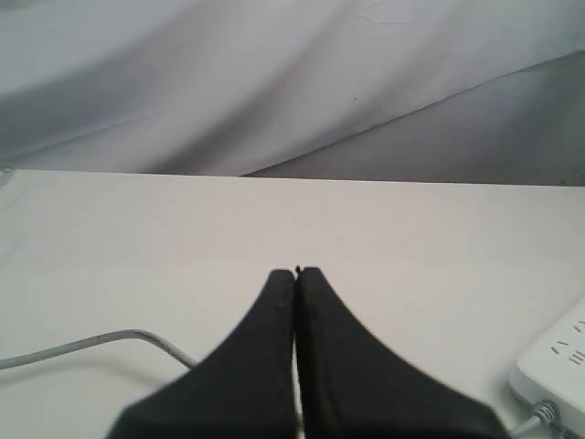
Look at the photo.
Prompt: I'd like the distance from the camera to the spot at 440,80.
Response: 89.2 cm

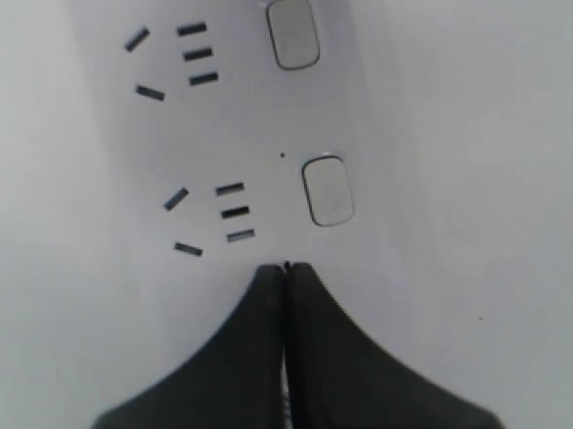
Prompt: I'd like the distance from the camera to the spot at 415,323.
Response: 15.2 cm

